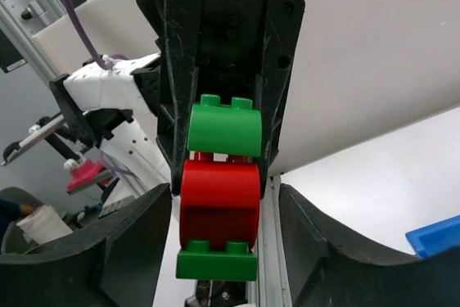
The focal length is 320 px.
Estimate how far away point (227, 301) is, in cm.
54.2
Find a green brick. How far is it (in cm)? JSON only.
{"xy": [197, 263], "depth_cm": 12.5}
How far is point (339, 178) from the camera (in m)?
0.686
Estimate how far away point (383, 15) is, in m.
0.674
